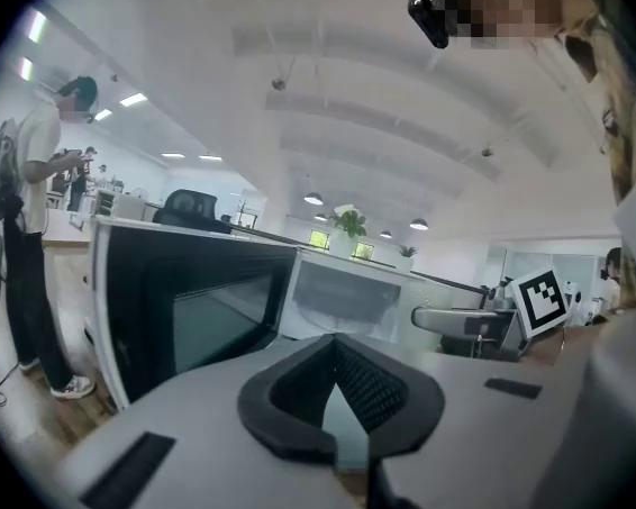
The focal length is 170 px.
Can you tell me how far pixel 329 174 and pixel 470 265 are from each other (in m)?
4.725

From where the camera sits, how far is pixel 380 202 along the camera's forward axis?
513.2 centimetres

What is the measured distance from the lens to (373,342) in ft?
0.310

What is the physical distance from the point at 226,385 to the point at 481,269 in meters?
5.191

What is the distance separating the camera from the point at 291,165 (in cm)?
481.6

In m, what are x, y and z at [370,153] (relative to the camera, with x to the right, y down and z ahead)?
(1.227, -2.430, 3.553)

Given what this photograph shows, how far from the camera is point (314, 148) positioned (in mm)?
4020

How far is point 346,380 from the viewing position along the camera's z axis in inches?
3.55

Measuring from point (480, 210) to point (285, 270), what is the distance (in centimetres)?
511.2

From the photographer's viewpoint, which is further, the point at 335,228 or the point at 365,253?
the point at 365,253

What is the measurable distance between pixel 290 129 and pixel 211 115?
78.18 inches

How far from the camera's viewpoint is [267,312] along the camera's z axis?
14.11 inches

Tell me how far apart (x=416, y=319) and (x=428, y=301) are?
1.25 inches

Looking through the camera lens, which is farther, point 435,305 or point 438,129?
point 438,129

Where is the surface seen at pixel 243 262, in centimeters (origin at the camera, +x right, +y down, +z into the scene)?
(-10.8, 1.2, 23.7)

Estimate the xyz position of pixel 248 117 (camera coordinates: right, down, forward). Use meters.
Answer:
(-1.486, -2.814, 2.808)

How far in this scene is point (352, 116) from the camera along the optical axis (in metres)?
2.722

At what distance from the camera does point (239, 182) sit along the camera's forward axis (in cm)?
463.7

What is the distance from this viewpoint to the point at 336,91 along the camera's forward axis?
7.270 feet

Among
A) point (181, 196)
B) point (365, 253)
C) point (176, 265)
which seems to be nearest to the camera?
point (176, 265)

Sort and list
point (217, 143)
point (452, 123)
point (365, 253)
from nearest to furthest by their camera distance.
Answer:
point (452, 123), point (217, 143), point (365, 253)

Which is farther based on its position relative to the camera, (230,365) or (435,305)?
(435,305)

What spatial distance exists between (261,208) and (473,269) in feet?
20.656
